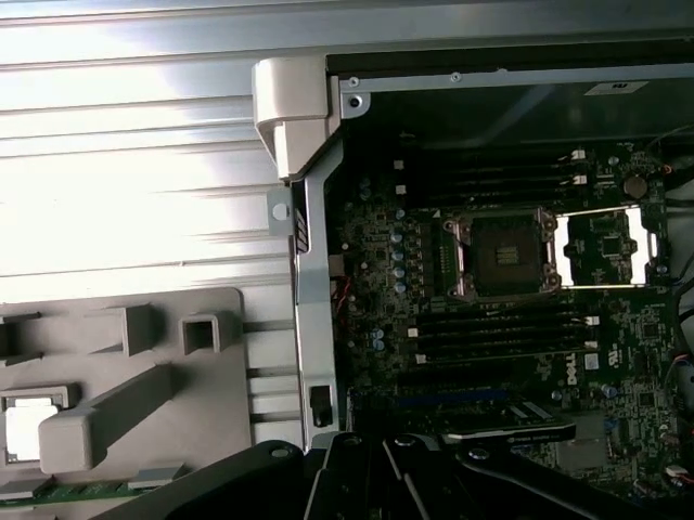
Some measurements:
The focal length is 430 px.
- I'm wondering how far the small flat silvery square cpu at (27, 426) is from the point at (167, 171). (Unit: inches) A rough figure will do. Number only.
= 9
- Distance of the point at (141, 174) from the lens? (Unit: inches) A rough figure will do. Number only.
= 15
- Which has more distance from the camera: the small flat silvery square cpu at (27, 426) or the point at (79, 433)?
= small flat silvery square cpu at (27, 426)
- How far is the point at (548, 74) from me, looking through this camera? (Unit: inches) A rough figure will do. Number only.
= 8
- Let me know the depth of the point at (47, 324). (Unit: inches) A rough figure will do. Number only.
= 14
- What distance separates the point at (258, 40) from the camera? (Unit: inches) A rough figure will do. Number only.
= 15
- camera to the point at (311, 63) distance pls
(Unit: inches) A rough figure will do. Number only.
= 8
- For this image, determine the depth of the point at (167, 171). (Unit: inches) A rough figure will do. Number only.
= 15
